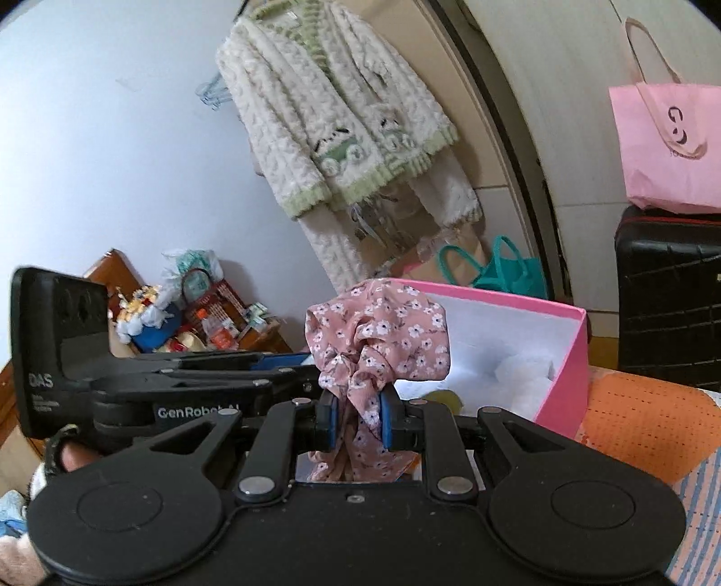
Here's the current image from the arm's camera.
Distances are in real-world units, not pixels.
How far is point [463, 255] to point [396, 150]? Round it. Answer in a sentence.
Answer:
My estimate is 15 inches.
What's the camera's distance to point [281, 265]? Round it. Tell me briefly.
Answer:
57 inches, roughly.
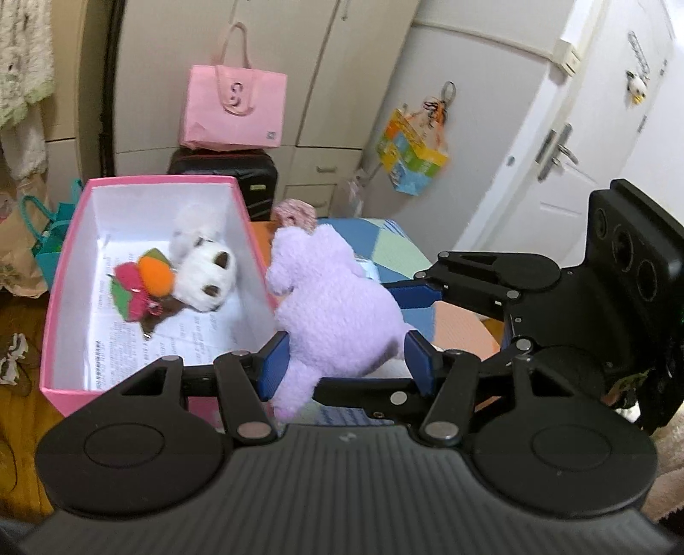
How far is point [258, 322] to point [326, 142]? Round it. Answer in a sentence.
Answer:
My estimate is 44 inches.
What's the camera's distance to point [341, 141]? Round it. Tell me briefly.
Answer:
51 inches, roughly.
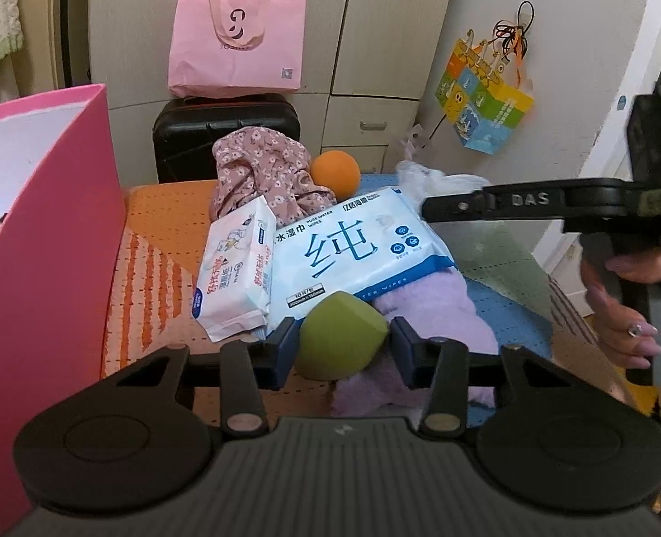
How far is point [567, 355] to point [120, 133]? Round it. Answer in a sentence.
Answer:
My estimate is 42 inches.
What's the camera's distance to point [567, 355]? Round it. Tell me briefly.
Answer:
8 inches, roughly.
